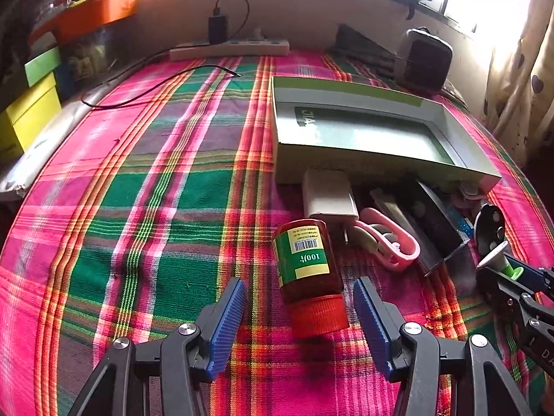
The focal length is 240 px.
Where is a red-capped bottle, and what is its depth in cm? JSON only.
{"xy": [308, 273], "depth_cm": 10.6}
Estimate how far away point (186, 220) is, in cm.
14.8
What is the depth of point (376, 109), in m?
0.274
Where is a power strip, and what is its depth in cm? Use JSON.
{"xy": [274, 46], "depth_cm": 38.9}
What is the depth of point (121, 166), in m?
0.172
